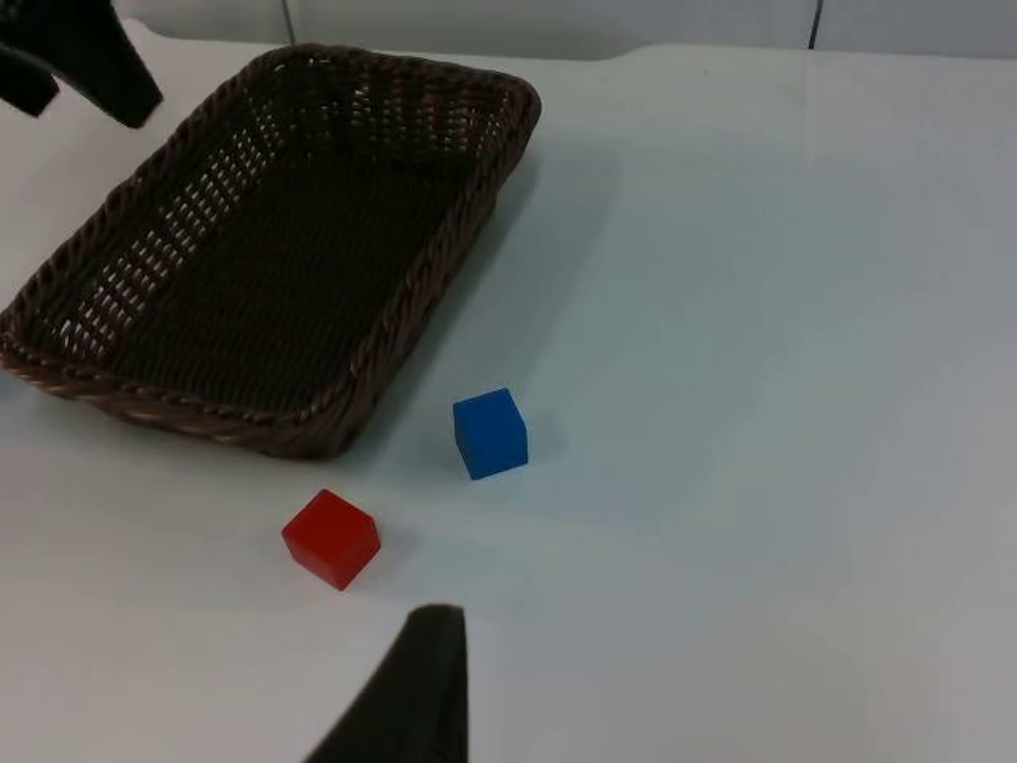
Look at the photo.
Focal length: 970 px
The distance from the small red block near 331,539 to the basket near 431,304 is 15cm.
From the image, the width of the small blue block near 490,434 is estimated at 4cm.
The distance between the lens and the basket near 431,304 is 51cm.
